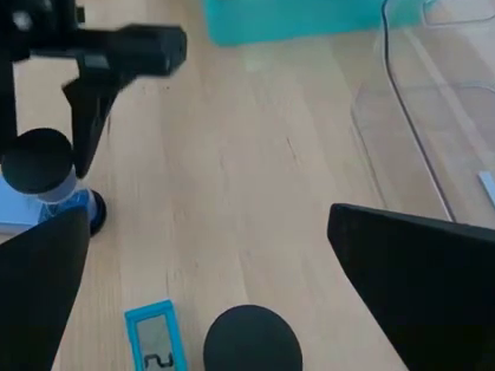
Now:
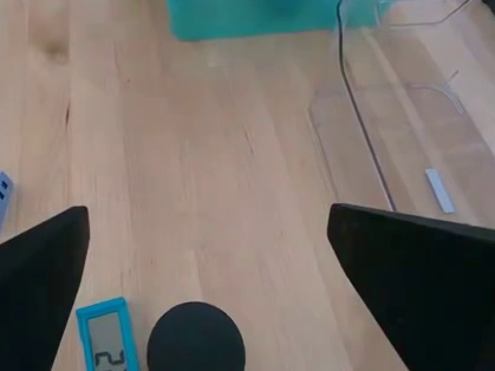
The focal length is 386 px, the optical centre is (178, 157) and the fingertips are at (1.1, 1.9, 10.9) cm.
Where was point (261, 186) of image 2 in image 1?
[304, 188]
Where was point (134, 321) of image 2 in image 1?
[181, 324]
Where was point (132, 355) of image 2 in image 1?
[181, 357]
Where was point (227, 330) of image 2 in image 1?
[282, 333]
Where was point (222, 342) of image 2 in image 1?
[278, 344]
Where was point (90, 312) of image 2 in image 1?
[139, 315]
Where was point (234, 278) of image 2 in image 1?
[279, 279]
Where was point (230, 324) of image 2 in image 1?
[286, 327]
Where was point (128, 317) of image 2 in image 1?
[175, 320]
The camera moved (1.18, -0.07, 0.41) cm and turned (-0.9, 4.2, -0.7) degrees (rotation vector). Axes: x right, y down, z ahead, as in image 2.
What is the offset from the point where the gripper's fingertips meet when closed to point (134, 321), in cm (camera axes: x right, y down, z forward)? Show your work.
Match in image 1: (181, 324)
Lens distortion: small
Without the rotation = (181, 324) rotated by (0.9, -4.2, 0.7) degrees = (151, 317)
Disparity in x = 151 − 134 = 17 px
Pixels from centre = 151 − 178 = -27 px
Depth = (focal length × move right − pixels from centre × move ahead) / disparity = (386 × 1.18 − (-27) × 0.41) / 17 = (455.48 − (-11.07)) / 17 = 466.55 / 17 = 27.4 cm
Right of the camera ≈ -3.2 cm
Down from the camera ≈ 11.8 cm
From the fingertips = (right, down, depth) − fingertips = (-3.2, 11.8, 27.4) − (1.1, 1.9, 10.9) = (-4.3, 9.9, 16.5) cm
Between the fingers? no
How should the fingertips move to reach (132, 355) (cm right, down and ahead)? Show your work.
Match in image 1: (181, 357)
Lens distortion: small
Without the rotation = (181, 357) rotated by (0.9, -4.2, 0.7) degrees = (150, 350)
Disparity in x = 150 − 132 = 18 px
Pixels from centre = 150 − 178 = -28 px
Depth = (focal length × move right − pixels from centre × move ahead) / disparity = (386 × 1.18 − (-28) × 0.41) / 18 = (455.48 − (-11.48)) / 18 = 466.96 / 18 = 25.9 cm
Right of the camera = (x − centre x) × depth / focal length = (132 − 178) × 25.9 / 386 = -3.1 cm
Down from the camera = (y − centre y) × depth / focal length = (355 − 157) × 25.9 / 386 = 13.3 cm
From the fingertips = (right, down, depth) − fingertips = (-3.1, 13.3, 25.9) − (1.1, 1.9, 10.9) = (-4.2, 11.4, 15.0) cm
Between the fingers? no
